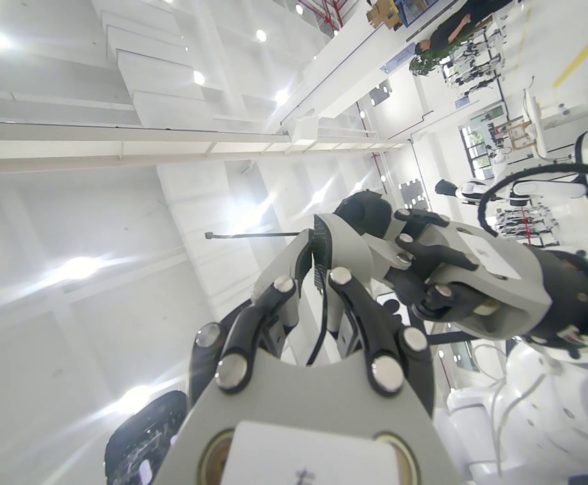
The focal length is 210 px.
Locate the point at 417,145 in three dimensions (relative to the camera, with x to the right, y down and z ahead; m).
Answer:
(4.746, -3.657, 9.149)

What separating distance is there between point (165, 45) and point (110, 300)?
22.104 feet

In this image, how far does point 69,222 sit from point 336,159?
809.6 cm

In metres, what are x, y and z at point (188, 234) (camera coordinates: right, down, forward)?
(-3.280, 0.202, 5.419)

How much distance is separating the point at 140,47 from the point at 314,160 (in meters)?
5.713

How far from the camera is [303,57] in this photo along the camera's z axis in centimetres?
808.0

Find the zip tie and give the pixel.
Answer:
(257, 235)

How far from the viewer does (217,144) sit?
214.50 inches

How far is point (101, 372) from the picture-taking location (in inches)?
165.29

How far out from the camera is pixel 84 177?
446.7 cm

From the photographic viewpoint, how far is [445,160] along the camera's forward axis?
8621 mm

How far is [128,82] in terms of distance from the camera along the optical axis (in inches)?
197.83

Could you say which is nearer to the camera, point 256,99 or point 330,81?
point 330,81

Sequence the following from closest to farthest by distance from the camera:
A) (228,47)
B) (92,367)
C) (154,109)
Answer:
(92,367) → (154,109) → (228,47)

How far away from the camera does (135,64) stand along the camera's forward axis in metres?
5.203

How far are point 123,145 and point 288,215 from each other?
4353 mm

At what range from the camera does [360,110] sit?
9.556m
